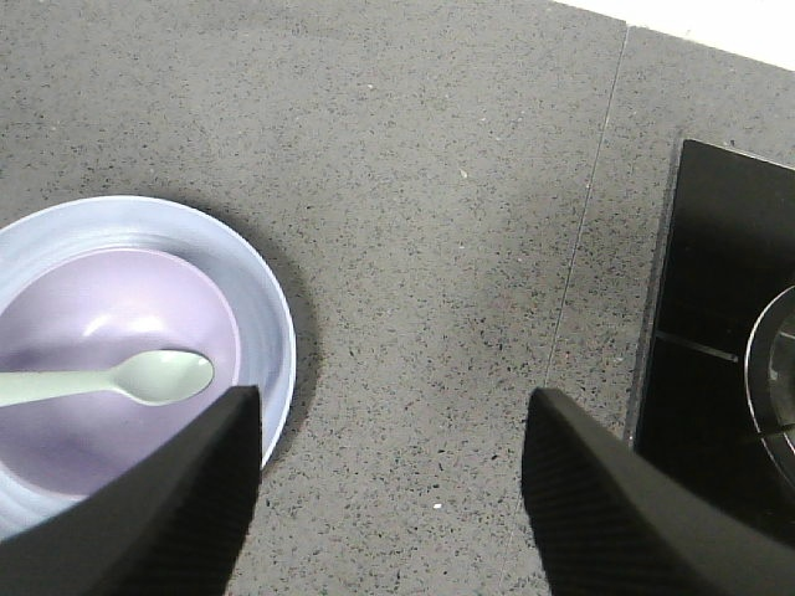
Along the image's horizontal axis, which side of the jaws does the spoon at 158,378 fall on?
Left.
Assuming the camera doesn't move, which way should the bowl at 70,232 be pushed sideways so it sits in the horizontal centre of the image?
Right.
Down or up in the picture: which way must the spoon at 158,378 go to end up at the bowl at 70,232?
Up.
